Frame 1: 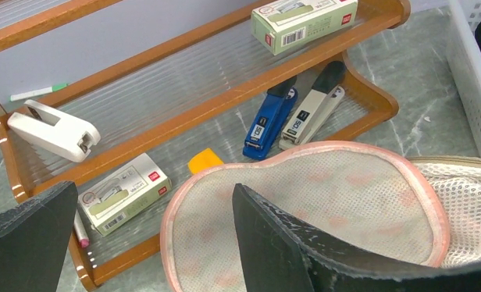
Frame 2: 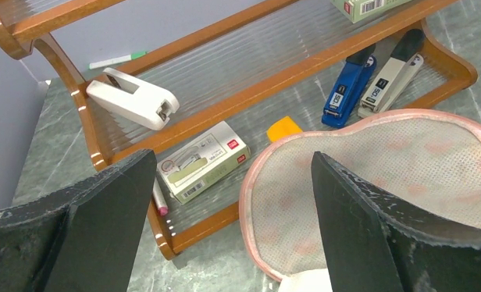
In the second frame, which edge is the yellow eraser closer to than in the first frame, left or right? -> right
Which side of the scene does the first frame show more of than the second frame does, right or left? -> right
